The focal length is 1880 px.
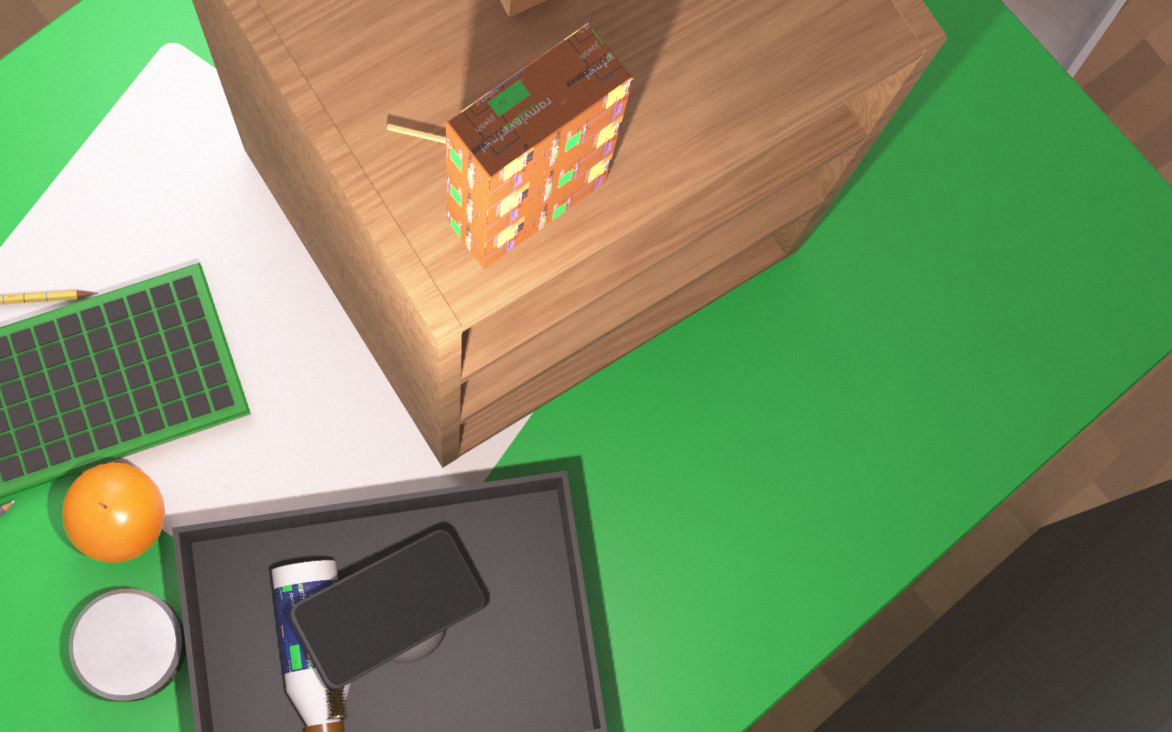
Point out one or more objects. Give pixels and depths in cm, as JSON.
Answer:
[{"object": "box", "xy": [534, 145], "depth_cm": 88.4}]

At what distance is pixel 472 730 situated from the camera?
1.469 m

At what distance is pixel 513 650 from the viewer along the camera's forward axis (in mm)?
1483

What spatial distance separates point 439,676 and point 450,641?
0.028m

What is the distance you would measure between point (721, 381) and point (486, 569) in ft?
0.806

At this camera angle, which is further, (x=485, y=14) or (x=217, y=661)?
(x=217, y=661)

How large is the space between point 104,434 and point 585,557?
392 mm

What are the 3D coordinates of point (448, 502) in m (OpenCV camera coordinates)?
(-0.109, 0.108, 1.487)

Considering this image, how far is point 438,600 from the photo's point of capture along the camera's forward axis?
142.1 centimetres

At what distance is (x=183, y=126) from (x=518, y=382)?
40.4cm

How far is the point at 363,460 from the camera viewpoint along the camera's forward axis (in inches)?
59.35

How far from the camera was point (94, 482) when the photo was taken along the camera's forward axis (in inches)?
56.07

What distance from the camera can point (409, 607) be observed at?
1410mm

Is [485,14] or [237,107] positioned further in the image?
[237,107]

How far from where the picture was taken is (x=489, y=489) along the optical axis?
4.755ft

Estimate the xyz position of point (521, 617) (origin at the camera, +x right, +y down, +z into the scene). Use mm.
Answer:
(-51, 199, 1489)

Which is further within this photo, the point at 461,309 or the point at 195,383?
the point at 195,383

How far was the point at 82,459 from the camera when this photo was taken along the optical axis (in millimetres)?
1478
